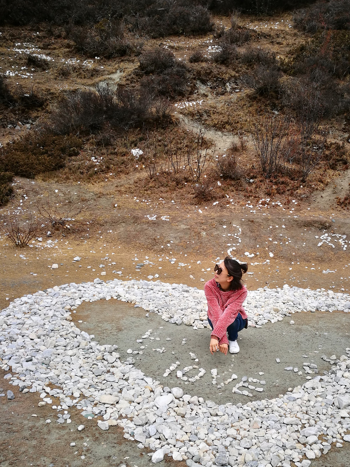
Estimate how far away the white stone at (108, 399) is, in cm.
419.9
